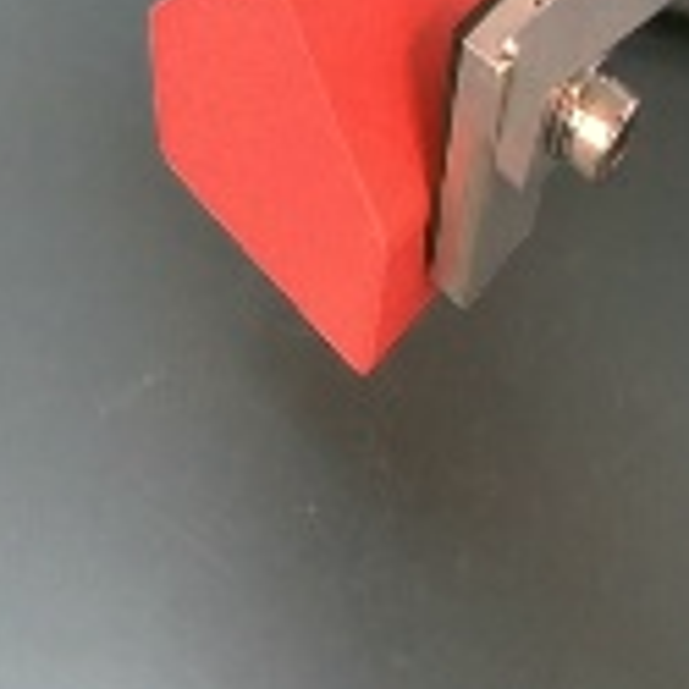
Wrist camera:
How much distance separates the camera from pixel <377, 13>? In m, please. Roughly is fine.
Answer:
Estimated at 0.12 m.
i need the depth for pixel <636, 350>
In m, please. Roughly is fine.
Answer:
The camera is 0.21 m from pixel <636, 350>.
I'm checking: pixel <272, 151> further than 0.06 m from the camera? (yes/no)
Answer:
yes
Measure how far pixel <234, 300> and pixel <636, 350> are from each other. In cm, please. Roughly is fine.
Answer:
It's about 10 cm.
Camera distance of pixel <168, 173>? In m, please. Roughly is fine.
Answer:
Somewhere near 0.23 m.
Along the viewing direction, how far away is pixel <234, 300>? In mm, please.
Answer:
Close to 207 mm.
